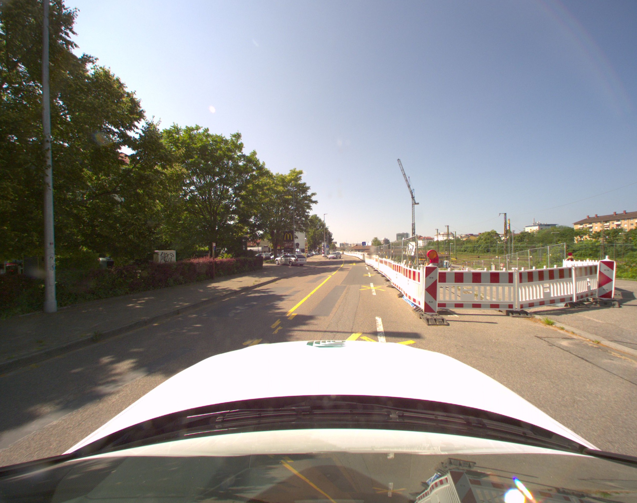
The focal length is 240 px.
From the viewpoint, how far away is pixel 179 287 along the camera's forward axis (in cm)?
1051

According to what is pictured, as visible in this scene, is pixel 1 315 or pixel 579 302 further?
pixel 579 302

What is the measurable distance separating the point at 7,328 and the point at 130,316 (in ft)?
6.36

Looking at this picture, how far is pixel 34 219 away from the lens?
6.27 m

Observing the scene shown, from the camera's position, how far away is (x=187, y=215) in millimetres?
26977

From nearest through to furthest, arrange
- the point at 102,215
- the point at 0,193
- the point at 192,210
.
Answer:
the point at 0,193 < the point at 102,215 < the point at 192,210

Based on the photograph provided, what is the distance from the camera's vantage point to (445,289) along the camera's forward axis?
9.22 meters

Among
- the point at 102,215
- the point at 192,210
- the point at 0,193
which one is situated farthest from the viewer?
the point at 192,210

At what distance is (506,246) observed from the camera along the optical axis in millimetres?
60632

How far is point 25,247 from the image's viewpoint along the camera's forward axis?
6.48 metres

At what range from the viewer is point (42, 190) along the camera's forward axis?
6043 millimetres

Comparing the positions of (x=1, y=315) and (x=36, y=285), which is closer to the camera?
(x=1, y=315)

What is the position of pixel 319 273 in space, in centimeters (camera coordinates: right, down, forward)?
(-28, 172, 1745)

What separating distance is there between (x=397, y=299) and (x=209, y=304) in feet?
19.7

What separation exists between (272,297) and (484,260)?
3594 centimetres

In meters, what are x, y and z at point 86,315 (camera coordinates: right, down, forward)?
(-5.73, 1.58, 5.79)

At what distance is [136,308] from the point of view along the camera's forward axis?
22.0 ft

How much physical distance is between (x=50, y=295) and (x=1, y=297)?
38.4 inches

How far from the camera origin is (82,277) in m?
6.92

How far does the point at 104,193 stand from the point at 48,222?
3360 millimetres

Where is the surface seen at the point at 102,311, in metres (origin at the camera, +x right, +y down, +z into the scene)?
(-5.82, 1.60, 6.30)

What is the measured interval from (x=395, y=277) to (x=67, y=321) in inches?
373

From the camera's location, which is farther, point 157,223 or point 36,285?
point 157,223
